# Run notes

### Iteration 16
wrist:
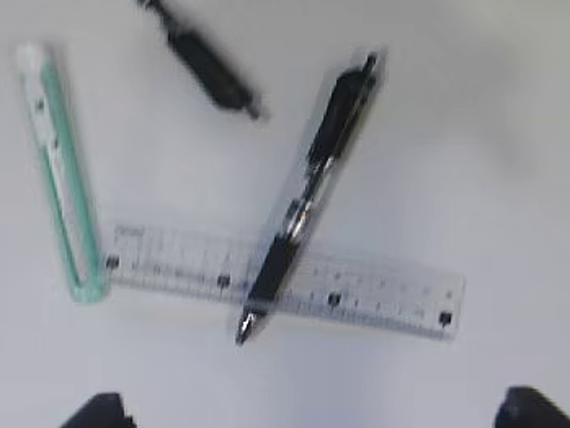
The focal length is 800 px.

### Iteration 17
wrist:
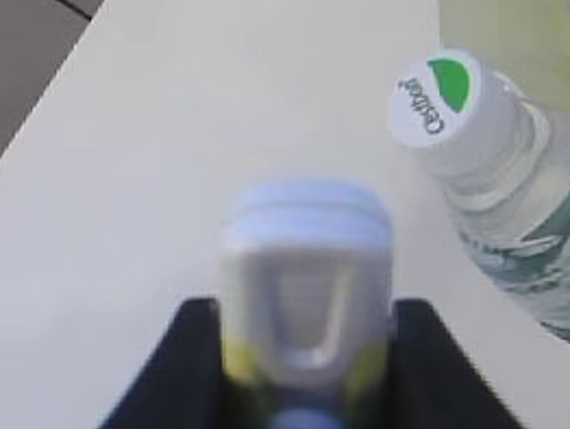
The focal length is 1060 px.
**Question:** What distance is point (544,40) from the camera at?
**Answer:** 46.8 cm

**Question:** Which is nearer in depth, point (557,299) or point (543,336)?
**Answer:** Point (557,299)

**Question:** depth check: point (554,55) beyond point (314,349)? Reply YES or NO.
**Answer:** YES

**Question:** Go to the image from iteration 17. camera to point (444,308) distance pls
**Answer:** 47.9 cm


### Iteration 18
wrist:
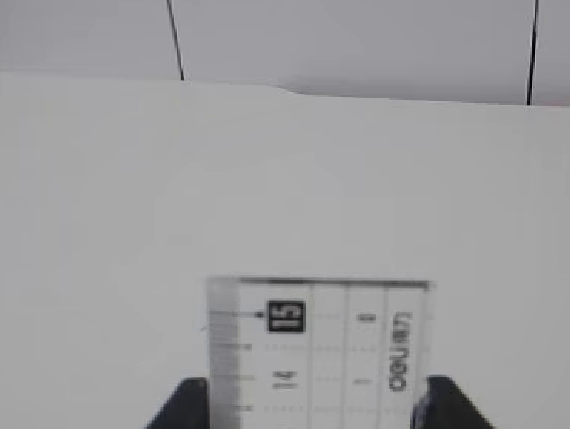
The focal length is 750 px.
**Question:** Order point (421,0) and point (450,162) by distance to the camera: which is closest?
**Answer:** Point (450,162)

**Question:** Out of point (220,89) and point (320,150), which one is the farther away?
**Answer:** Point (220,89)

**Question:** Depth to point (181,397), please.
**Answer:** 10.7 cm

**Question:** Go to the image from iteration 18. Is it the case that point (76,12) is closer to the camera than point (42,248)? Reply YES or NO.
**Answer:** NO


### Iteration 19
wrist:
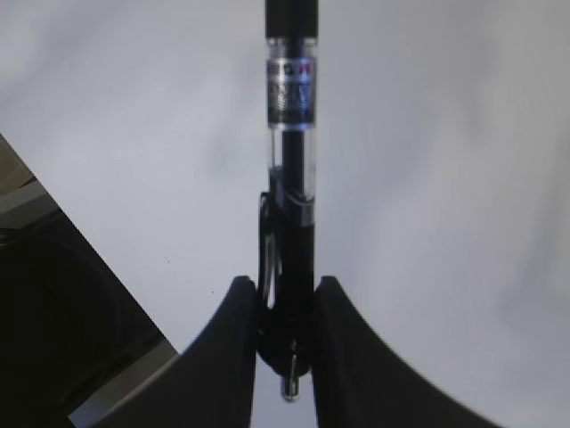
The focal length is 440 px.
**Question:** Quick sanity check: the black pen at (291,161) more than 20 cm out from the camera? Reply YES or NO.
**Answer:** NO


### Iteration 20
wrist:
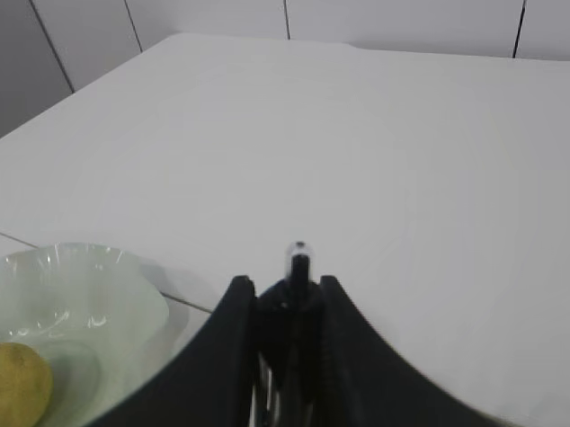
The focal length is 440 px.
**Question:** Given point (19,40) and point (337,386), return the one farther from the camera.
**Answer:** Point (19,40)

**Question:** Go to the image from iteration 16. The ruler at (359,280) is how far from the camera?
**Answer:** 35.6 cm

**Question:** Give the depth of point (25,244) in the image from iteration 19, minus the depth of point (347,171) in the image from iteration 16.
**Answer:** 21.0 cm

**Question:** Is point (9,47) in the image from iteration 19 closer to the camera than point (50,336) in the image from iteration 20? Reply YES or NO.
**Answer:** YES

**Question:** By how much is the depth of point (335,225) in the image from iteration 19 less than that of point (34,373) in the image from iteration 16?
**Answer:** 6.7 cm

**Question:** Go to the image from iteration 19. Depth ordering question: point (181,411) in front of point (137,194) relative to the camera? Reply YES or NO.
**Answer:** YES

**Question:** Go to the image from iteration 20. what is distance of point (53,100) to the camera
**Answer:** 129.3 cm

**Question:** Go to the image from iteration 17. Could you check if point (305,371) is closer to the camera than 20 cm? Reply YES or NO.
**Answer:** YES

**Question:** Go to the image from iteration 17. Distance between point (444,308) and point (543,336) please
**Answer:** 5.2 cm

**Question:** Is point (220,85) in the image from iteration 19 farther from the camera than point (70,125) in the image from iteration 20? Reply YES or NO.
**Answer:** NO

